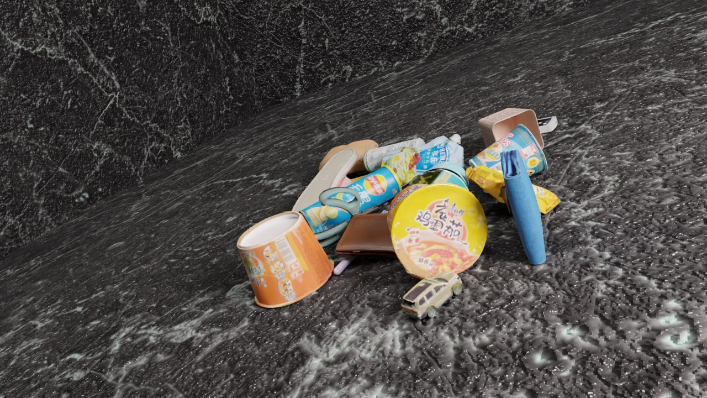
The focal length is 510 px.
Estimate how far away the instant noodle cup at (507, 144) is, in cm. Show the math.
Edge pixels: (468, 160), (546, 160)
Physical size ≈ 14.0 cm
Apparent size = 546 - 468 = 78 px
Distance = focal length * physical size / apparent size = 510 * 14.0 / 78 = 91.5 cm
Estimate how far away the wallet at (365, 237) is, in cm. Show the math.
Edge pixels: (335, 249), (393, 249)
Physical size ≈ 10.0 cm
Apparent size = 393 - 335 = 58 px
Distance = focal length * physical size / apparent size = 510 * 10.0 / 58 = 87.9 cm
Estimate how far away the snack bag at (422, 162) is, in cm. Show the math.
Edge pixels: (382, 165), (460, 140)
Physical size ≈ 17.8 cm
Apparent size = sqrt((460 - 382)^2 + (165 - 140)^2) = 82 px
Distance = focal length * physical size / apparent size = 510 * 17.8 / 82 = 110.7 cm
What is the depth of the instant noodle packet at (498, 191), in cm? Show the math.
Edge pixels: (466, 169), (557, 205)
Physical size ≈ 15.6 cm
Apparent size = sqrt((557 - 466)^2 + (205 - 169)^2) = 98 px
Distance = focal length * physical size / apparent size = 510 * 15.6 / 98 = 81.2 cm
